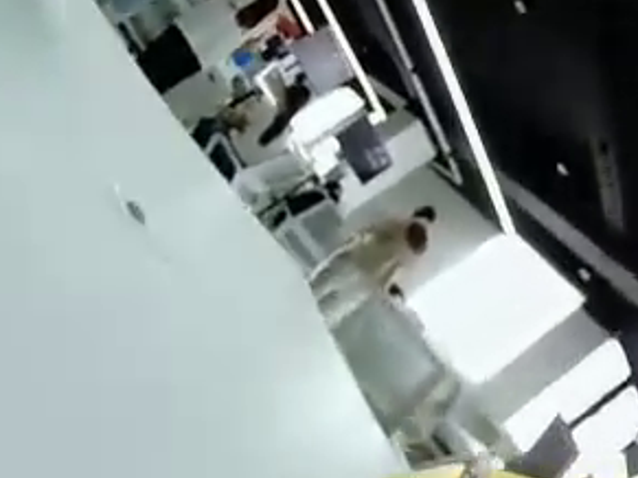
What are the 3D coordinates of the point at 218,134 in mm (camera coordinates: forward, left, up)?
(2808, 654, 628)

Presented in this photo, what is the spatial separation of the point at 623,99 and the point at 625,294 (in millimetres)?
2222

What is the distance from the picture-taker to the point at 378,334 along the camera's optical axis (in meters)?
1.68

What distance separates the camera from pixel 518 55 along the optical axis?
3.08 m

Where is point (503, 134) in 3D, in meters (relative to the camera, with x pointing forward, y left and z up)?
(4.200, -1.754, 1.039)

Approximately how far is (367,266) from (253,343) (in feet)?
10.08

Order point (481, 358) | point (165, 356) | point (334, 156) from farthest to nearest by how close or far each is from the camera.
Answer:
point (481, 358), point (334, 156), point (165, 356)

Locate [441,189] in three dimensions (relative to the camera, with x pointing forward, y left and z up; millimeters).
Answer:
(6656, -1794, 731)

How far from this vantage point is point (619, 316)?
404.1cm

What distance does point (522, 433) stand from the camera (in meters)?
4.11

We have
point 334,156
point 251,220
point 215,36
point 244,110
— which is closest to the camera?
point 251,220

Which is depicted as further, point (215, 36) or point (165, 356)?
point (215, 36)

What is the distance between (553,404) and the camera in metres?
4.13

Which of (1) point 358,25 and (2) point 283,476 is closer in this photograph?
(2) point 283,476

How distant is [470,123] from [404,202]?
7.685ft

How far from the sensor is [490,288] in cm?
536.1

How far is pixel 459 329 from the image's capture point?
17.107ft

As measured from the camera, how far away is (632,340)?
2.397ft

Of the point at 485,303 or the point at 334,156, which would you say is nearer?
the point at 334,156

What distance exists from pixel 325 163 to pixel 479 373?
9.330ft

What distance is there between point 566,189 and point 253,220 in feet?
11.20

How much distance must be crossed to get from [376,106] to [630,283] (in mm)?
4688

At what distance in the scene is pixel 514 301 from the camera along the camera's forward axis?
5.10m
